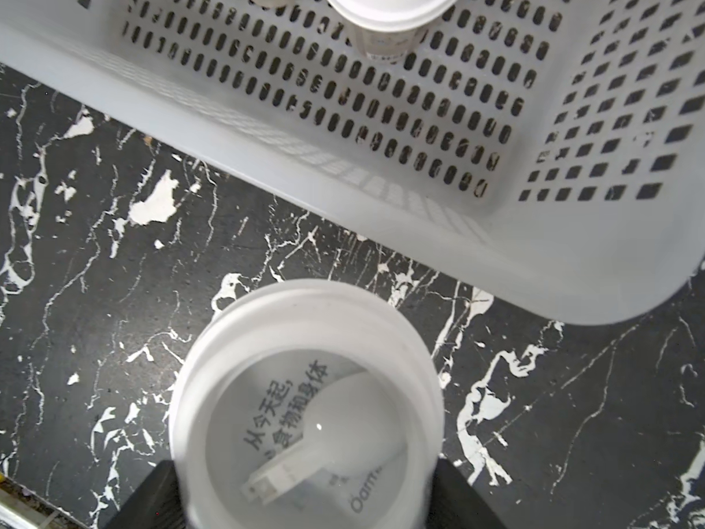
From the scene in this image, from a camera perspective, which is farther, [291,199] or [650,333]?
[650,333]

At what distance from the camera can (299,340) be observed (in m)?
0.09

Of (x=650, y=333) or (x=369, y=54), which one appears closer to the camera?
(x=369, y=54)

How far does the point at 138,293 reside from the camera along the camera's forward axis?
9.87 inches

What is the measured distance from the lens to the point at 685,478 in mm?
251

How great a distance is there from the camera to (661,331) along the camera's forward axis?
248 mm

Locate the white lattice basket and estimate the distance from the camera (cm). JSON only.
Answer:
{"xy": [259, 147], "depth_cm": 14.3}

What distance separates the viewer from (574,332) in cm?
24.9

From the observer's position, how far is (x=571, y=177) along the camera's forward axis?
199 mm

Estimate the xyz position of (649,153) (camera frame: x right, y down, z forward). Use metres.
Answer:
(0.110, -0.039, 0.161)

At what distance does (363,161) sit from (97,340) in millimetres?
214

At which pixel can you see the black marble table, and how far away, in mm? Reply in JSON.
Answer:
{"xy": [8, 265], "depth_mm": 251}

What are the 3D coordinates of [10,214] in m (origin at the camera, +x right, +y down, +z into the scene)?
(-0.246, -0.034, 0.250)

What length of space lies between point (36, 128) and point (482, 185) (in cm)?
30.3

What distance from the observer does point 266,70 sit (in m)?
0.24

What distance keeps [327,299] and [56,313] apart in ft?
0.84

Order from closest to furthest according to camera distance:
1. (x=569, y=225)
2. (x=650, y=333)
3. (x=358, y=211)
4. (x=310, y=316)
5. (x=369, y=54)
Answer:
(x=310, y=316)
(x=358, y=211)
(x=569, y=225)
(x=369, y=54)
(x=650, y=333)

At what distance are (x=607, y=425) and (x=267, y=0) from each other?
0.31 m

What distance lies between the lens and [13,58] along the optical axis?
0.14m
